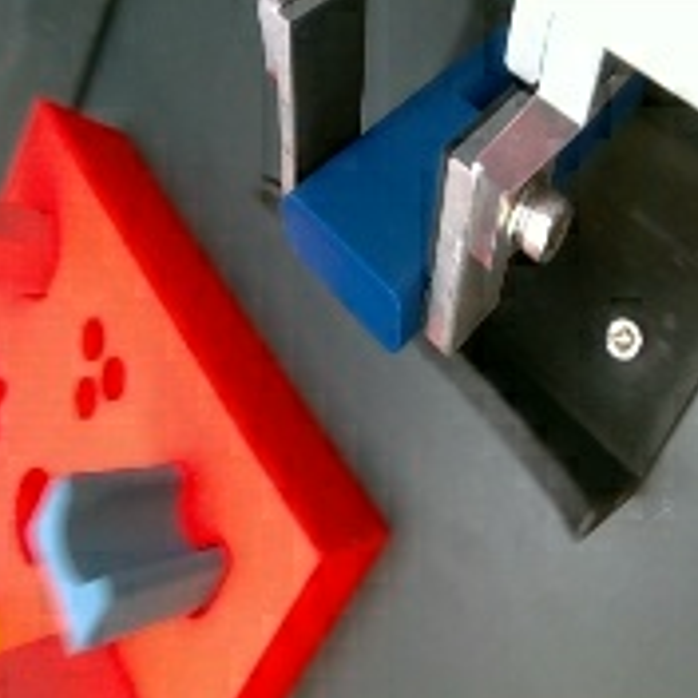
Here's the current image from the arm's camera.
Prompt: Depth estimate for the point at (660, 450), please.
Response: The camera is 0.192 m from the point at (660, 450).

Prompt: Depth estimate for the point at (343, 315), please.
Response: The camera is 0.263 m from the point at (343, 315).

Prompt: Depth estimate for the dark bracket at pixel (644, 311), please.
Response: The camera is 0.194 m from the dark bracket at pixel (644, 311).

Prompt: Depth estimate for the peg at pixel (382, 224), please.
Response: The camera is 0.145 m from the peg at pixel (382, 224).

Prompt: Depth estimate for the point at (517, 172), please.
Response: The camera is 0.109 m from the point at (517, 172).

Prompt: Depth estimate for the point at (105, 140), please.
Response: The camera is 0.321 m from the point at (105, 140).

